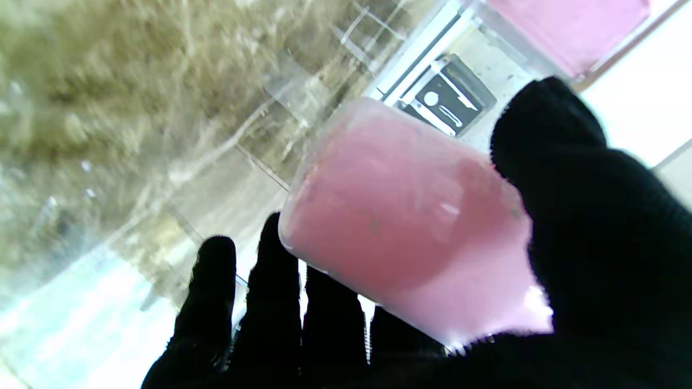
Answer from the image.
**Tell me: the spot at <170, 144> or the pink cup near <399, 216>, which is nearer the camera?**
The pink cup near <399, 216>

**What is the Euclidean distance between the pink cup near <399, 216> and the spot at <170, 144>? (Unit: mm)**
96 millimetres

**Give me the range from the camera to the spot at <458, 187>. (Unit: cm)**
8.2 centimetres

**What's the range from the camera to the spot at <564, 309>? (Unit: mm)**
54 millimetres

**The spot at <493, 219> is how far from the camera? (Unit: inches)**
3.2 inches

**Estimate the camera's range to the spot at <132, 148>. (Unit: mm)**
103 millimetres

